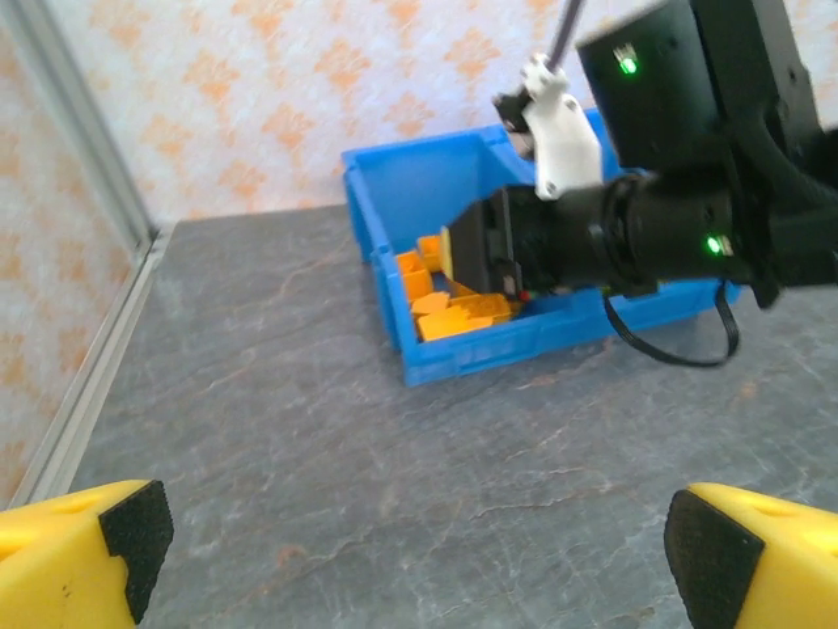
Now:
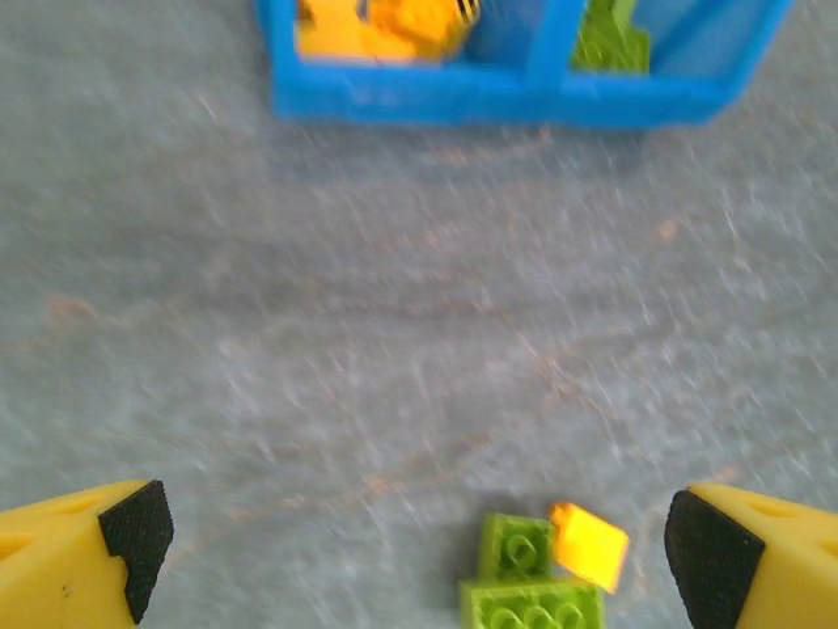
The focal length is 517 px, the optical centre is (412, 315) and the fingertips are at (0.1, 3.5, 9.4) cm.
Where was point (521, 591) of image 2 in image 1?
out of view
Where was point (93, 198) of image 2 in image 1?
[298, 472]
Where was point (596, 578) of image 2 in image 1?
out of view
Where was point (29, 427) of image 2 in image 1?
out of view
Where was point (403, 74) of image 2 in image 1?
[488, 334]
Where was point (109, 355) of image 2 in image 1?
[322, 585]
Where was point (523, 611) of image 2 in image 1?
out of view
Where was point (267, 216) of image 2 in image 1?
[415, 457]
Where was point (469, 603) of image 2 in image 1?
out of view
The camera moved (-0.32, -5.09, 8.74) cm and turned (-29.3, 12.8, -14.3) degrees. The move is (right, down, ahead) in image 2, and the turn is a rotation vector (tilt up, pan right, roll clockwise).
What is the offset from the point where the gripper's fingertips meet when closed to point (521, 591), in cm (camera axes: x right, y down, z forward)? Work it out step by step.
In image 1: out of view, so can't triangulate
Estimated depth ≈ 23.5 cm
Right of the camera ≈ 5.0 cm
Down from the camera ≈ 12.7 cm
From the fingertips = (right, down, depth) - fingertips = (5.0, 12.7, 23.5) - (0.1, 3.5, 9.4) = (4.9, 9.2, 14.1) cm
If I closed now, would that point be between the fingertips? no
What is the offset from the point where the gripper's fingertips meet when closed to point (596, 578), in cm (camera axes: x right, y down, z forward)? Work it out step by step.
In image 1: out of view, so can't triangulate
Estimated depth ≈ 27.3 cm
Right of the camera = (x - centre x) × depth / focal length = (596 - 412) × 27.3 / 517 = 9.7 cm
Down from the camera = (y - centre y) × depth / focal length = (578 - 315) × 27.3 / 517 = 13.9 cm
From the fingertips = (right, down, depth) - fingertips = (9.7, 13.9, 27.3) - (0.1, 3.5, 9.4) = (9.6, 10.4, 17.9) cm
If I closed now, would that point be between the fingertips? no
